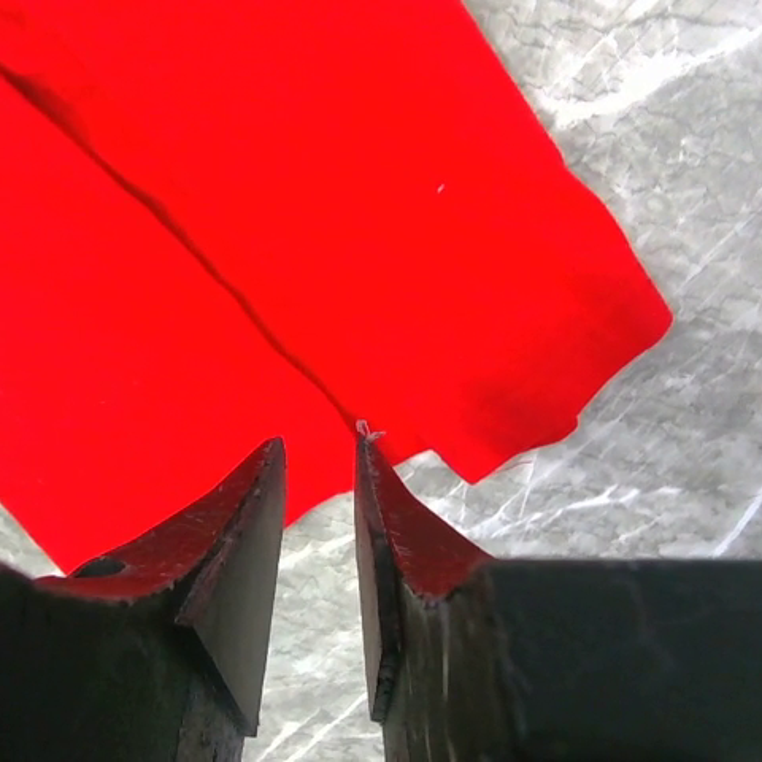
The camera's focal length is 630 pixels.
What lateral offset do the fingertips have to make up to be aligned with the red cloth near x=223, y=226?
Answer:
Left 3.4 centimetres.
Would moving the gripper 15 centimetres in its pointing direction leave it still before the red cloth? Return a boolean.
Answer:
False
